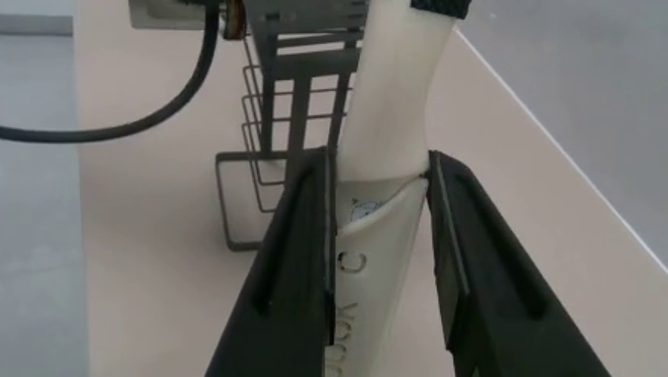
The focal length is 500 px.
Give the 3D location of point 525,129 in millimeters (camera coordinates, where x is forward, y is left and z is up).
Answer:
(729, -285, 88)

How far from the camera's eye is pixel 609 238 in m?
0.610

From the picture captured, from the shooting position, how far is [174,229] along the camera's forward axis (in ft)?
1.542

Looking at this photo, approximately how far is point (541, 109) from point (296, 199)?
70.7 cm

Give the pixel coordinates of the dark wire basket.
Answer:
(293, 76)

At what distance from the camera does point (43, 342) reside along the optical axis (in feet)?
3.851

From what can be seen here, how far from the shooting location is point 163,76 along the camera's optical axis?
2.043 ft

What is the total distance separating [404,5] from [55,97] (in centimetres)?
192.0

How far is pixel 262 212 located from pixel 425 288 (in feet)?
0.591

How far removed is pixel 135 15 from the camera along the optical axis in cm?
69.4

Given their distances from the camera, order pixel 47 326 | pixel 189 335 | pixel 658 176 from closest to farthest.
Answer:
pixel 189 335, pixel 658 176, pixel 47 326

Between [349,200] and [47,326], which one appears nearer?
[349,200]

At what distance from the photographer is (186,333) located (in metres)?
0.405

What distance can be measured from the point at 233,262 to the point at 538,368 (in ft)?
1.348

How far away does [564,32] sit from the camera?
67.5 cm

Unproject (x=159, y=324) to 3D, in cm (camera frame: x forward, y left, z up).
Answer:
(40.6, 14.2, -11.1)

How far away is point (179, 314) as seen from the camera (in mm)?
416

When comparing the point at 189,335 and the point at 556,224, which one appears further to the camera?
the point at 556,224
